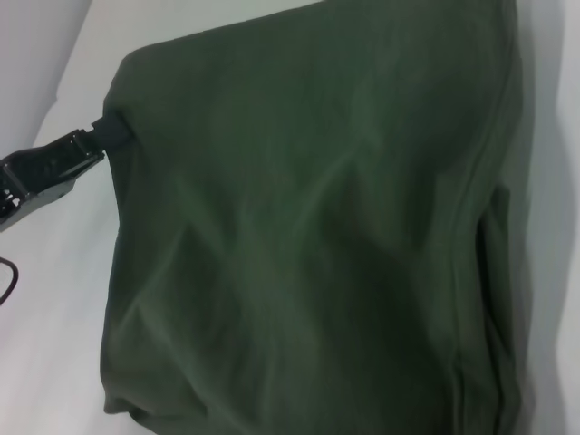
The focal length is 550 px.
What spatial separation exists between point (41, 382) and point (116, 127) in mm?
252

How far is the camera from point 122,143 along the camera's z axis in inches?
14.68

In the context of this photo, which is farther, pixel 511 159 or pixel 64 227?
pixel 64 227

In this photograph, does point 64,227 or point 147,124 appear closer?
point 147,124

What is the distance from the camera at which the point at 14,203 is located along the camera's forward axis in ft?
1.051

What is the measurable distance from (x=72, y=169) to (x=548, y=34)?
0.271 m

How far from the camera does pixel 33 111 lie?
2.625ft

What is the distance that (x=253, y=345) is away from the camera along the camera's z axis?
0.288m

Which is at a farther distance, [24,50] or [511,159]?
[24,50]

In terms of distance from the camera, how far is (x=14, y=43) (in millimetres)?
782

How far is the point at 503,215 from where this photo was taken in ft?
0.741

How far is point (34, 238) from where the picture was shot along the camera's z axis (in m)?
0.631

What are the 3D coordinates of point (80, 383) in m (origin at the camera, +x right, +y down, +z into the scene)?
(-0.166, 0.127, 0.428)

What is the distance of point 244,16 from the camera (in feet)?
1.530

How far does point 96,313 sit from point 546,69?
0.373m

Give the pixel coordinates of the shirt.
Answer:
[308, 236]

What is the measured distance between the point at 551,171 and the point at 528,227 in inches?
0.95

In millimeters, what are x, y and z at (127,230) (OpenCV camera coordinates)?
(-112, 7, 369)
